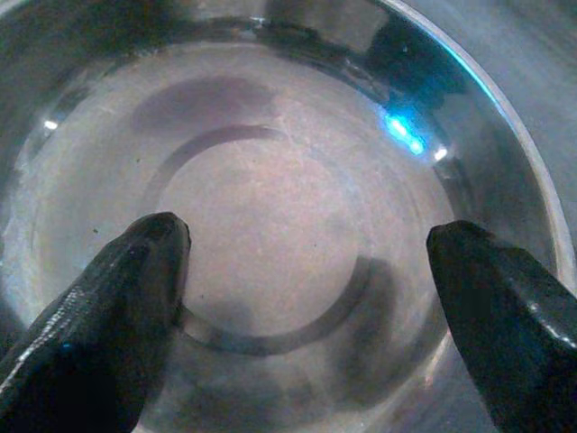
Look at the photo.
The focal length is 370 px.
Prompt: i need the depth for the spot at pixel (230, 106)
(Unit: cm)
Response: 13.2 cm

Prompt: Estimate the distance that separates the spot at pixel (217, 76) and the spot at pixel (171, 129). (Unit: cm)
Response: 2.6 cm

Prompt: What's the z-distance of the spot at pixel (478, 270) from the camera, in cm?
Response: 7.4 cm

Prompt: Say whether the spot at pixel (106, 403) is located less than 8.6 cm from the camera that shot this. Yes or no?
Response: yes

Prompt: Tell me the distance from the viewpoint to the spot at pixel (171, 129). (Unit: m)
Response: 0.127 m

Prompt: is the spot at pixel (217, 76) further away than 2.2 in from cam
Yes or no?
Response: yes

